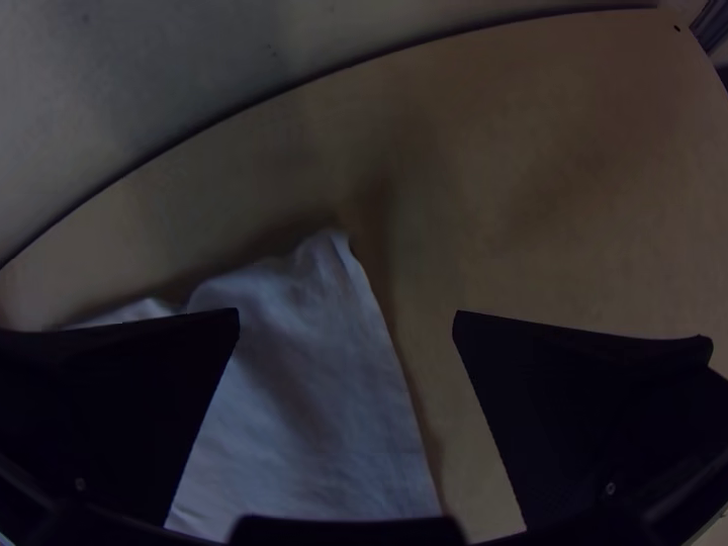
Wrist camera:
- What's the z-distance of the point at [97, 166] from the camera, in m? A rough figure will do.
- around 0.17 m
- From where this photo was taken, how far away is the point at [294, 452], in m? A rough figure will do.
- around 0.15 m
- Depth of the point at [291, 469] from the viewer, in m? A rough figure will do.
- around 0.15 m
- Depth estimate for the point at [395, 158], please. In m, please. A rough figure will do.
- around 0.15 m
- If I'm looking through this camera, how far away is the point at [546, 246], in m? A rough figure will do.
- around 0.14 m
